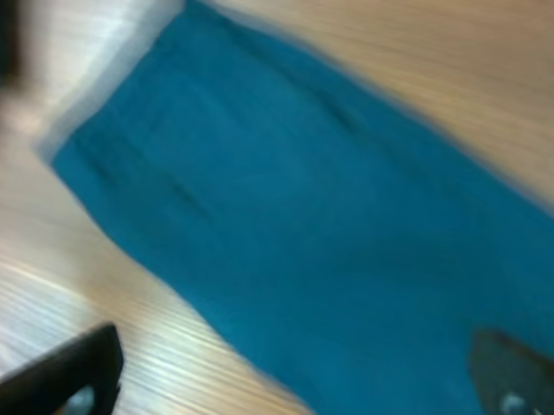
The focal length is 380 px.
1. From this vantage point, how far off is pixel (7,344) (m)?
~0.412 meters
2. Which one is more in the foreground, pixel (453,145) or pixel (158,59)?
Pixel (453,145)
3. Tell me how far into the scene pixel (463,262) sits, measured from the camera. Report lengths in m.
~0.309 meters
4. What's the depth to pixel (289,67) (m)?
~0.341 meters
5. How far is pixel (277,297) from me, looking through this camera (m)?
~0.343 meters
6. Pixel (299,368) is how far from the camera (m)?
~0.340 meters
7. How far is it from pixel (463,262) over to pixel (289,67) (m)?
~0.232 meters
